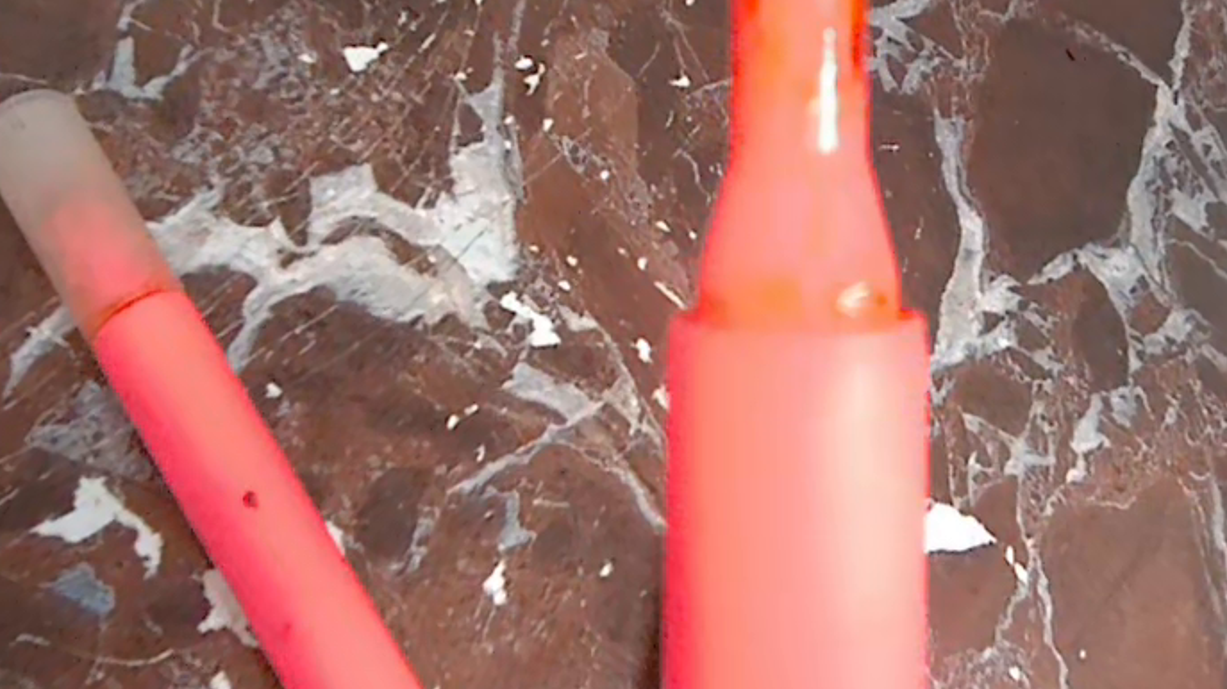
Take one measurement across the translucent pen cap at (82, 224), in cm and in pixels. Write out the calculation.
Real span ≈ 3.6 cm
Edge pixels: (9, 101), (128, 302)
Apparent span = sqrt((128 - 9)^2 + (302 - 101)^2) = 234 px
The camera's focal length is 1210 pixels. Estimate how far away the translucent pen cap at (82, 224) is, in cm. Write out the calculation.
Distance from the camera = focal length * real span / apparent span = 1210 * 3.6 / 234 = 18.6 cm
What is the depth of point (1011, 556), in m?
0.26
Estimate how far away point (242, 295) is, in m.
0.20
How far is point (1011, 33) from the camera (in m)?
0.33
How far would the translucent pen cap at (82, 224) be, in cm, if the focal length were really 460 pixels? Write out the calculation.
Distance from the camera = focal length * real span / apparent span = 460 * 3.6 / 234 = 7.1 cm
